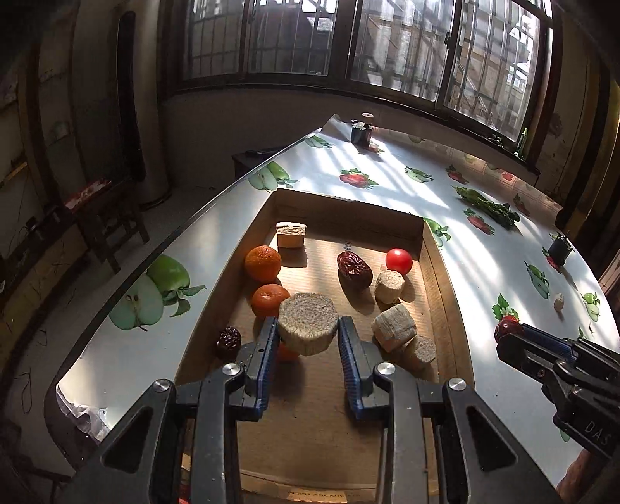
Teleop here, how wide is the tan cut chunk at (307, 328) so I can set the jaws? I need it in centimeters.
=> 2.8 cm.
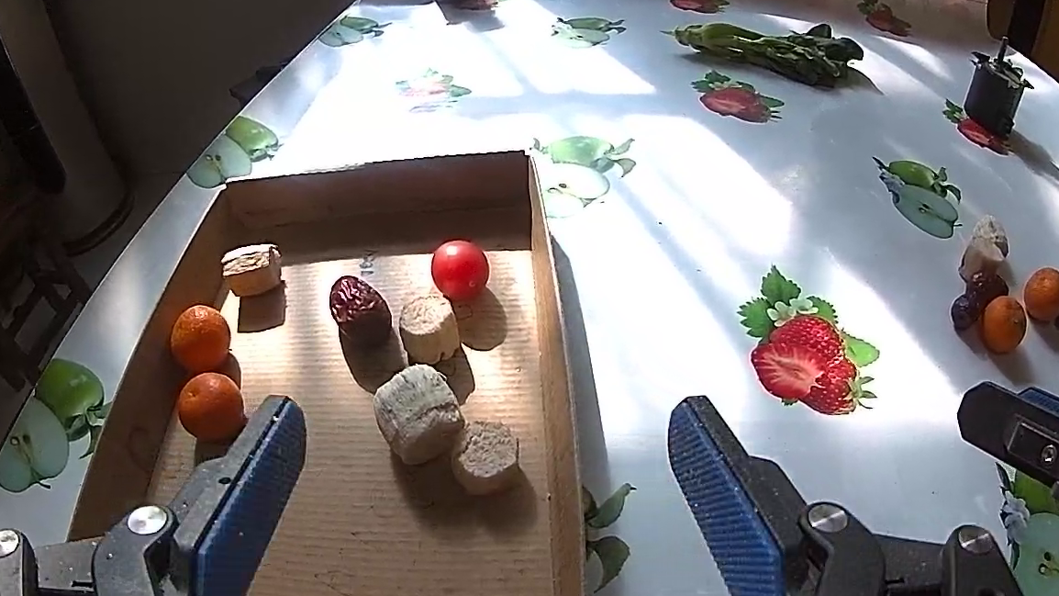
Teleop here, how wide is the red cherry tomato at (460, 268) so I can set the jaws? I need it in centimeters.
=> 2.9 cm.
